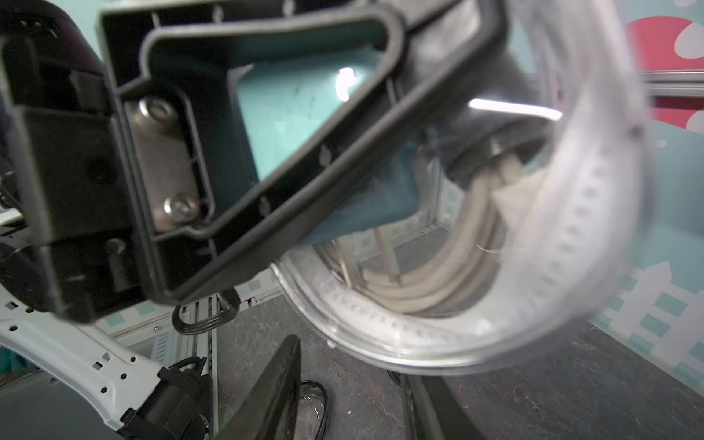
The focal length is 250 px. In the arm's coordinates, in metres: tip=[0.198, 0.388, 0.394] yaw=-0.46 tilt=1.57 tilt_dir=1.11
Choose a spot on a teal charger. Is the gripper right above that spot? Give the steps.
Teal charger: at (289, 113)
Where the gripper would land: (347, 353)
Gap right in the image ≈ -0.007 m
Gap up in the image ≈ -0.004 m
Image right, in the arm's axes = (cos(yaw), sin(yaw)) = (cos(-0.46), sin(-0.46)) = (0.896, -0.444)
Image up, in the arm's axes = (-sin(yaw), cos(yaw)) = (0.444, 0.896)
Move = gap right × image right + gap up × image up = -0.007 × (0.896, -0.444) + (-0.004) × (0.444, 0.896) = (-0.008, 0.000) m
Target = tip + move = (0.198, 0.388) + (-0.008, 0.000) = (0.190, 0.388) m
Distance to move = √((-0.008)² + 0.000²) = 0.008 m
Lined up (within 0.02 m)? 0.008 < 0.02, so yes
